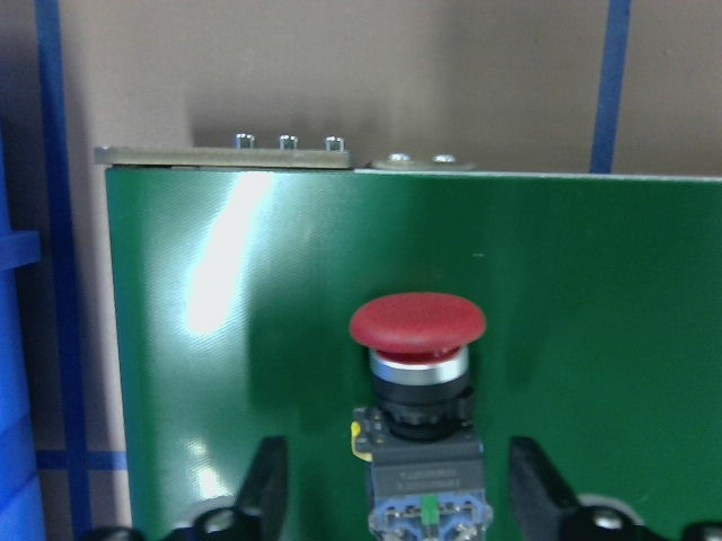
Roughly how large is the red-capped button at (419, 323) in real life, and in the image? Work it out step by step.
True size ≈ 4.3 cm
Edges: (351, 323), (485, 323)
Size in pixels = 485 - 351 = 134 px
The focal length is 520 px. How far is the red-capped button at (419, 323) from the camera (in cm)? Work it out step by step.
Distance = focal length · true size / size in pixels = 520 · 4.3 / 134 = 16.7 cm
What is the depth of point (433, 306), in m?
0.168
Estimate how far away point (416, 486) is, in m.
0.162
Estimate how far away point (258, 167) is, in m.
0.164
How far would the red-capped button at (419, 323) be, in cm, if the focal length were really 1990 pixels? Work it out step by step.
Distance = focal length · true size / size in pixels = 1990 · 4.3 / 134 = 63.9 cm
